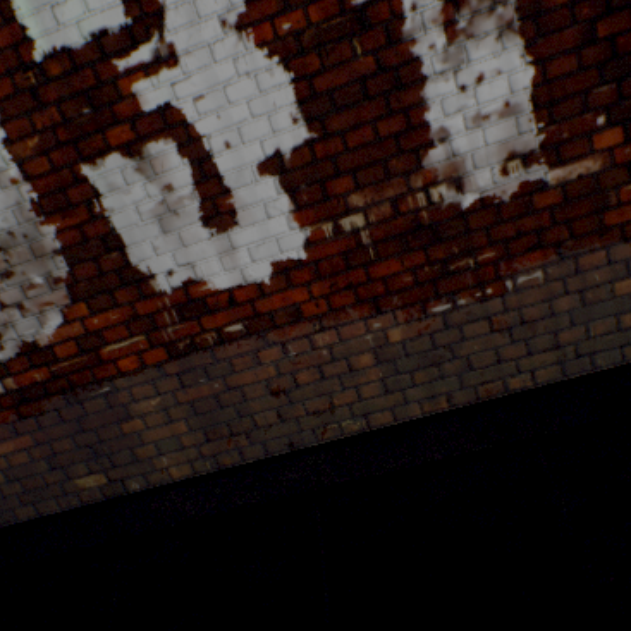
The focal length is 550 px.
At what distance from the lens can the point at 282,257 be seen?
2895 millimetres

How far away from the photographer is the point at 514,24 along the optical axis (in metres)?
2.55

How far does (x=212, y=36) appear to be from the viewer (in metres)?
2.64

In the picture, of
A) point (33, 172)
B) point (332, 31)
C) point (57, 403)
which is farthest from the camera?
point (57, 403)

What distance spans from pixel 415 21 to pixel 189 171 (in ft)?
4.07

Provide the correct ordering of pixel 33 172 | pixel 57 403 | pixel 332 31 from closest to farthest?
pixel 332 31 < pixel 33 172 < pixel 57 403

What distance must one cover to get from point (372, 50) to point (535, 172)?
96cm

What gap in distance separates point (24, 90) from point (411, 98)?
1.84 meters

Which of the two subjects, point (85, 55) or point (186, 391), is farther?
point (186, 391)

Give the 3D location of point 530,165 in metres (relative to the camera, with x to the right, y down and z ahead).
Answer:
(1.03, -0.71, 2.70)

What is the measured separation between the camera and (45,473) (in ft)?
11.0

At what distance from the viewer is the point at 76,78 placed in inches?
107

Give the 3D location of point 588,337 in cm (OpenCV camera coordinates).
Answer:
(146, 13, 291)

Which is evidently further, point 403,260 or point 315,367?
point 315,367

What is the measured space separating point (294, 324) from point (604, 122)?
1766 millimetres

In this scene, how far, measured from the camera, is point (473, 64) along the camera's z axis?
2.60m

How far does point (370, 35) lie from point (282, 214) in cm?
89

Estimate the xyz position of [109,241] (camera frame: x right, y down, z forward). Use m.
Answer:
(-1.07, -0.37, 2.93)

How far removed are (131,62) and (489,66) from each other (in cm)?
165

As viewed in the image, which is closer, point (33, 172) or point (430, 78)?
point (430, 78)

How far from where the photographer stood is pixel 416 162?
273 centimetres

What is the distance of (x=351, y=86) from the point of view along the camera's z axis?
8.72ft

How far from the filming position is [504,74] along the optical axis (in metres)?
2.60
